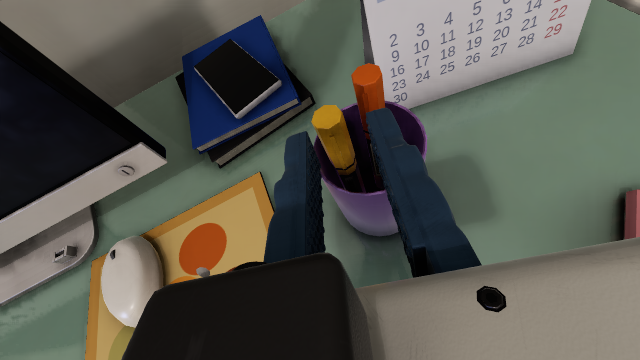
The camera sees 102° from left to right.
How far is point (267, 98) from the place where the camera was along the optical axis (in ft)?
1.07

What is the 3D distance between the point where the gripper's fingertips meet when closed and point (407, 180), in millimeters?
63

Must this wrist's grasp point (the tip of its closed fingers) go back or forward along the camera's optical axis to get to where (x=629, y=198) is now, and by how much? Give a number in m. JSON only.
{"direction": "forward", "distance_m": 0.063}

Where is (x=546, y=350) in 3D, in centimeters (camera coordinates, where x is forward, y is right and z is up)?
(3.8, 3.3, -2.4)

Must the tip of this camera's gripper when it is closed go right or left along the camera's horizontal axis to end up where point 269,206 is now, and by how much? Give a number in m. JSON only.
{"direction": "left", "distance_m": 0.053}

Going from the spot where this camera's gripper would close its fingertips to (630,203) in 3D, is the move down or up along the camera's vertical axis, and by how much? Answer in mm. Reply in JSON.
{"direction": "down", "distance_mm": 34}

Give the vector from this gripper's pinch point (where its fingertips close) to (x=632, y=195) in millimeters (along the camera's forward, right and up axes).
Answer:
(61, 237, -29)

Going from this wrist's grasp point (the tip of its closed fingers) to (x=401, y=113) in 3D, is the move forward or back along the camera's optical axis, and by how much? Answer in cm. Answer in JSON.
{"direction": "forward", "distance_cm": 5.1}

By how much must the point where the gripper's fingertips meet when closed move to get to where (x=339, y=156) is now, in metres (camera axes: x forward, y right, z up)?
(0.022, 0.014, -0.003)

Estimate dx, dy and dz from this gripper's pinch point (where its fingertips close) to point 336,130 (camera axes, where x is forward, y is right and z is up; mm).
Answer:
(4, 11, 9)

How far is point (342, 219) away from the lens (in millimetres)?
264

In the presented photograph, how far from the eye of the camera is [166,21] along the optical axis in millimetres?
512

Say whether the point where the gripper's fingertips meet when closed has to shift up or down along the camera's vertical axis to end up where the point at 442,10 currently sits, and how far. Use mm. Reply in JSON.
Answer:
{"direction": "up", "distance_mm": 133}

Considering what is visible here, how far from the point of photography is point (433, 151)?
0.27m

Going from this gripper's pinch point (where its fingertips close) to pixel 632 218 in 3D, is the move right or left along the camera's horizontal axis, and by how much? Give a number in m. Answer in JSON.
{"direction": "right", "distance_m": 0.229}

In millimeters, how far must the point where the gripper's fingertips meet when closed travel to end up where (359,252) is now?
144

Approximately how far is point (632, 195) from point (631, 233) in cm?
3.1

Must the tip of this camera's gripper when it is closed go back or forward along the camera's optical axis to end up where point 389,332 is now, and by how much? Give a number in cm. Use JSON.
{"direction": "back", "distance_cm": 9.0}
